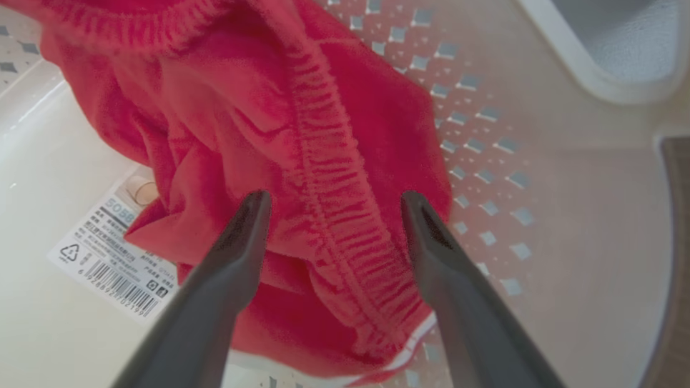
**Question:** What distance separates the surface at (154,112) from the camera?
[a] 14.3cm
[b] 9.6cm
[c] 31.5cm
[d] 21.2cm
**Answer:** [a] 14.3cm

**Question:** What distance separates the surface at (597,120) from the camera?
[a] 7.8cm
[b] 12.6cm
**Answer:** [a] 7.8cm

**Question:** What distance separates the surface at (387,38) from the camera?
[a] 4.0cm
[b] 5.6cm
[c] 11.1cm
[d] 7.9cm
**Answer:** [c] 11.1cm

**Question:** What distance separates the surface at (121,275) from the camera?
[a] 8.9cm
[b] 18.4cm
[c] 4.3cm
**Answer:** [b] 18.4cm

